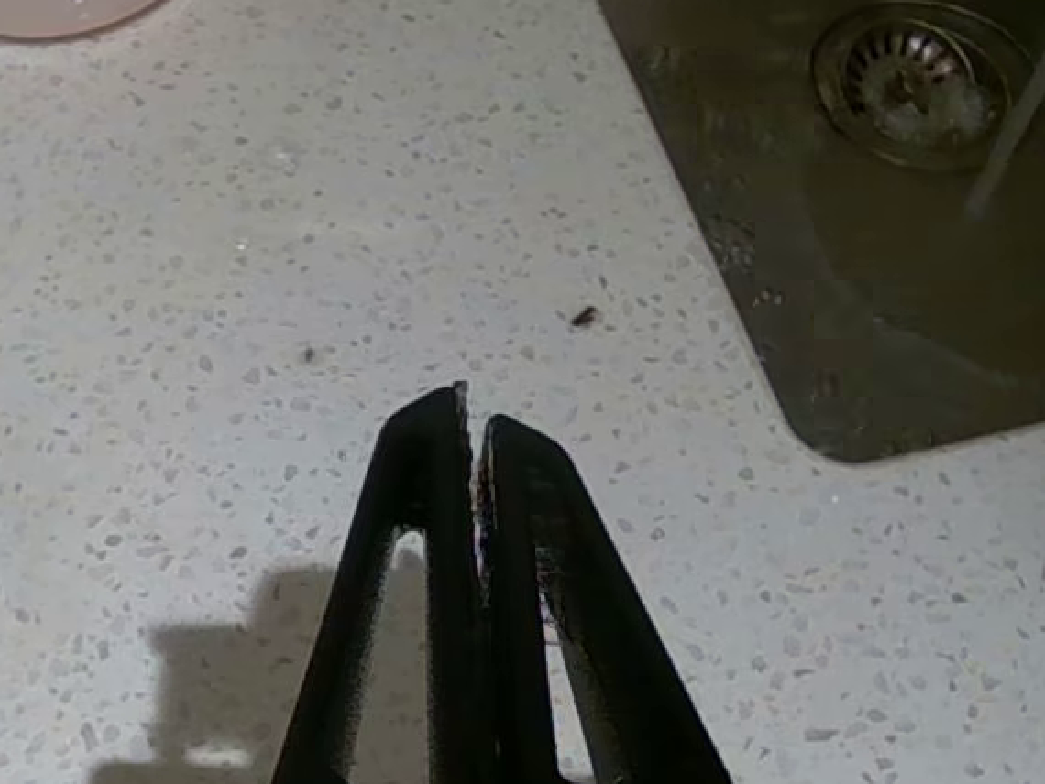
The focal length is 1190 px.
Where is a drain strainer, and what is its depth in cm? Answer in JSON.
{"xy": [919, 65], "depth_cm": 62.6}
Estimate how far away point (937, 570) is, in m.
0.274
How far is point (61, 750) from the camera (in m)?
0.265
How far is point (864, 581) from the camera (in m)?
0.273
